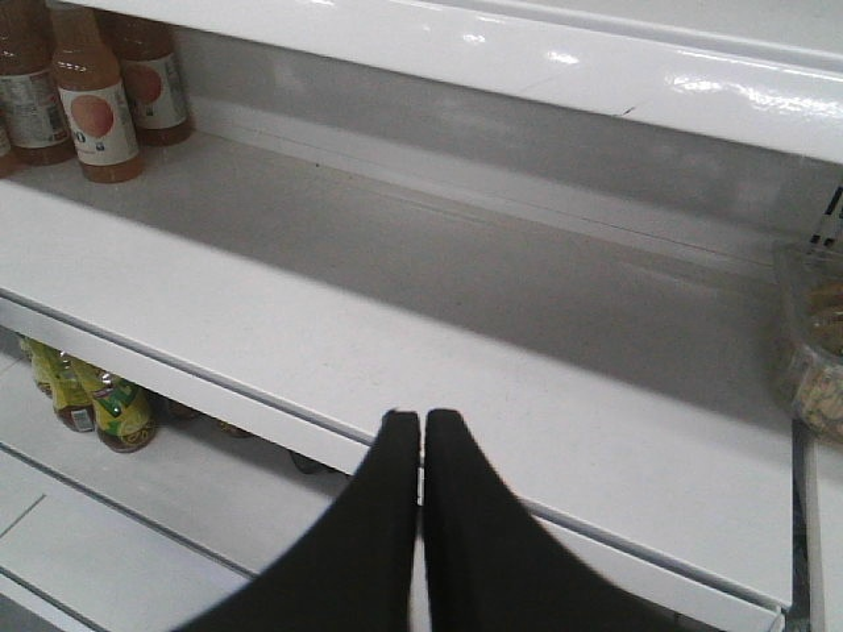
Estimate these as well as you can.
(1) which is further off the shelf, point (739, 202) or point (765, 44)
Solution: The one that's higher is point (765, 44).
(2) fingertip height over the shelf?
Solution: The fingertips are 26.2 cm off the shelf.
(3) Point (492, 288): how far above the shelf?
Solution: Point (492, 288) is 0.0 cm above the shelf.
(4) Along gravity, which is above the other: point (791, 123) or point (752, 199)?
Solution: The one that's higher is point (791, 123).
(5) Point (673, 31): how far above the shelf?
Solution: Relative to the shelf, the height of point (673, 31) is 29.3 cm.
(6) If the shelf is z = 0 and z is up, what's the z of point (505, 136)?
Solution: Relative to the shelf, the height of point (505, 136) is 8.4 cm.
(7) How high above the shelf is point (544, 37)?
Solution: Measured up from the shelf, point (544, 37) is at 28.6 cm.
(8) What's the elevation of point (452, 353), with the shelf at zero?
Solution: Measured up from the shelf, point (452, 353) is at 0.0 cm.
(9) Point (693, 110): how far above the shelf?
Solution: Point (693, 110) is 27.0 cm above the shelf.
